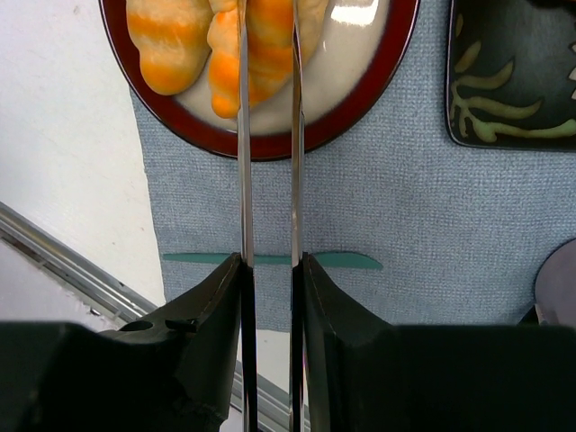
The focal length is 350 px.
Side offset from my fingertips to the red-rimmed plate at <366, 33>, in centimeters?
Close to 5.4 centimeters right.
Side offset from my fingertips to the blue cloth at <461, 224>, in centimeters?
Close to 13.0 centimeters right.
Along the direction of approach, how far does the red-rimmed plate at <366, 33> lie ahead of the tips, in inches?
I'd say 5.8 inches.
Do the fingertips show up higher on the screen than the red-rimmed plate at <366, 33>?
No.
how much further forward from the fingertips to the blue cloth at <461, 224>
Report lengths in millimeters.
Still 77 millimeters.
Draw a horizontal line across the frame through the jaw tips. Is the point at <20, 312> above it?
No.
